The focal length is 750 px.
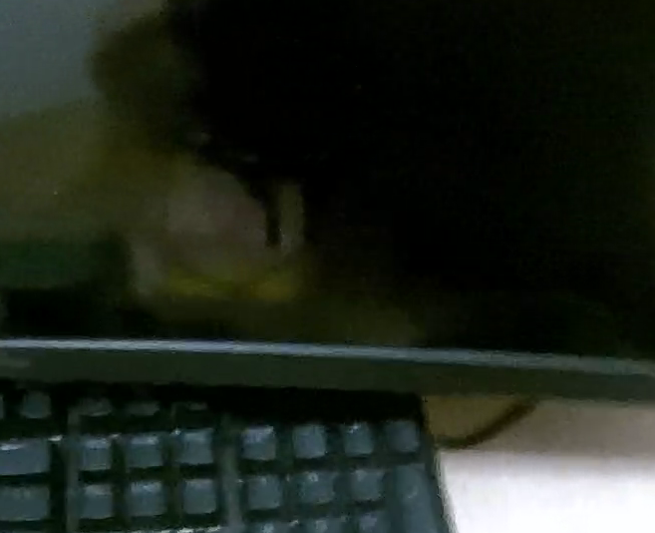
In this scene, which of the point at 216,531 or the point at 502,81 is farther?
the point at 216,531

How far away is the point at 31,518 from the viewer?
229 mm

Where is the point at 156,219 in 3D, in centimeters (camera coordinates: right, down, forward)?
(-5.0, -1.5, 21.7)

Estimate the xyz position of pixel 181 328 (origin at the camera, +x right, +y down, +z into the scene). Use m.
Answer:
(-0.046, 0.019, 0.233)

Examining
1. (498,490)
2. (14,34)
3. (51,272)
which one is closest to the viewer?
(14,34)

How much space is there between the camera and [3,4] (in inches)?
7.33

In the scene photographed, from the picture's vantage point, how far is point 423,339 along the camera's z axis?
0.789 feet

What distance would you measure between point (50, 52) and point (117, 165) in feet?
0.127

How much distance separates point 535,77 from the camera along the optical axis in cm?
20.6

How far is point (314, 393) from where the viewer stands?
0.920 feet

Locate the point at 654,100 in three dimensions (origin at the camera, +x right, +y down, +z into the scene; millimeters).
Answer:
(99, -54, 210)

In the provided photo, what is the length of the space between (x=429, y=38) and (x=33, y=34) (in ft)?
0.357

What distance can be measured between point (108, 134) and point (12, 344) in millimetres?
79

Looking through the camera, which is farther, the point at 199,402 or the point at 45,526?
the point at 199,402

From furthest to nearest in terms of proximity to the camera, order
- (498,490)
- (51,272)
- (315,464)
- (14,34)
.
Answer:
(498,490), (315,464), (51,272), (14,34)

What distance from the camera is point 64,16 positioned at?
0.622ft

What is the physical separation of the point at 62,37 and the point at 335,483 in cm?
17.3

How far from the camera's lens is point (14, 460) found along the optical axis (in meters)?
0.243

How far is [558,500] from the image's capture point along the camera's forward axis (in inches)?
12.49

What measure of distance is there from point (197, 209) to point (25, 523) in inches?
4.79

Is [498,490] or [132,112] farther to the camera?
[498,490]

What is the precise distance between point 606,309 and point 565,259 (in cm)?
2.6

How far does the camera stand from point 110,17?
0.191m
